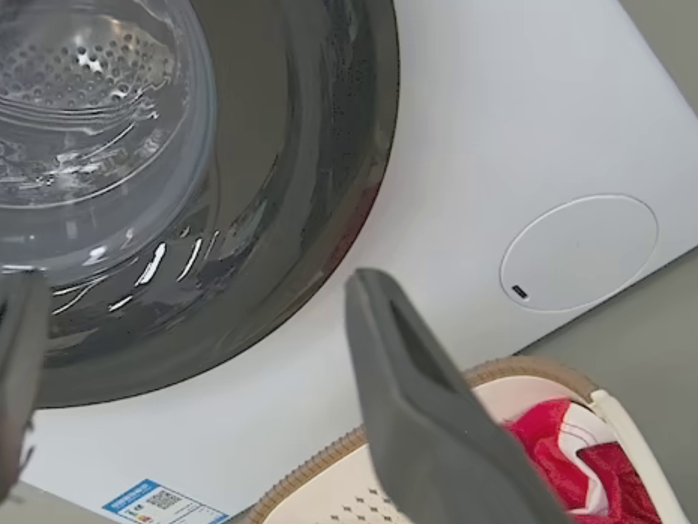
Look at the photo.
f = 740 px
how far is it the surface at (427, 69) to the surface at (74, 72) 21.2 cm
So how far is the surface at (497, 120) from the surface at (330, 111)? 11.5 cm
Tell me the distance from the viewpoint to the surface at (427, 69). 43.2 cm
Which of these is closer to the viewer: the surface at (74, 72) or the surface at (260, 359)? the surface at (74, 72)
